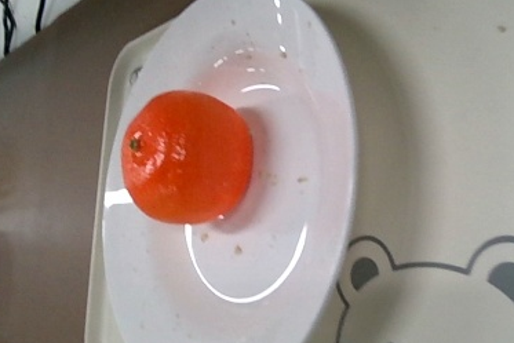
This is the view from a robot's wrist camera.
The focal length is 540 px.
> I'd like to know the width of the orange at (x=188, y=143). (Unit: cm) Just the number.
6.9
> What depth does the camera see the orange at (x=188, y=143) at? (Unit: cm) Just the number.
27.0
